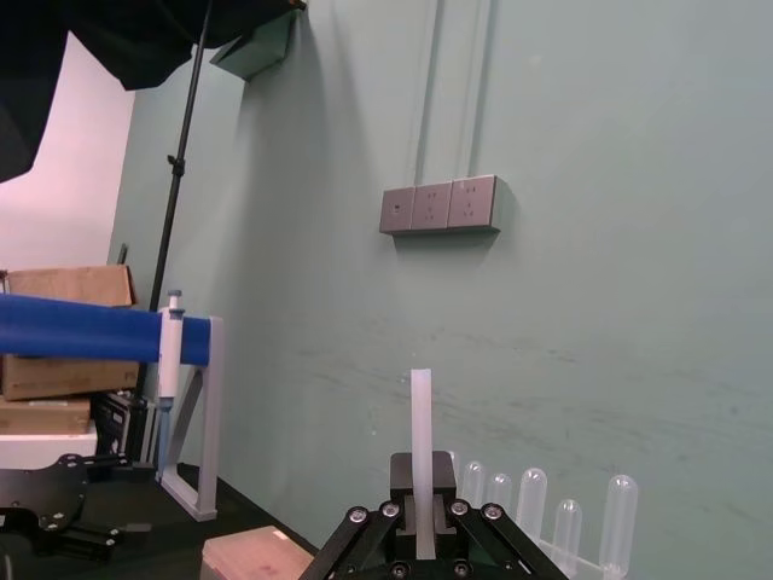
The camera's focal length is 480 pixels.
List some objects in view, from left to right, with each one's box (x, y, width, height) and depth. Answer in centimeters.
- cardboard box: [0, 396, 91, 39], 156.8 cm
- white box: [0, 422, 97, 47], 144.5 cm
- cardboard box: [1, 265, 138, 136], 159.5 cm
- pipette: [156, 291, 28, 191], 63.6 cm
- cardboard box: [199, 526, 114, 54], 48.3 cm
- wall power socket: [379, 175, 126, 61], 80.9 cm
- clear test tube: [460, 460, 26, 49], 31.4 cm
- clear test tube: [487, 474, 25, 40], 29.3 cm
- clear test tube: [516, 468, 31, 73], 27.4 cm
- clear test tube: [551, 499, 31, 80], 26.1 cm
- clear test tube: [599, 475, 40, 105], 25.0 cm

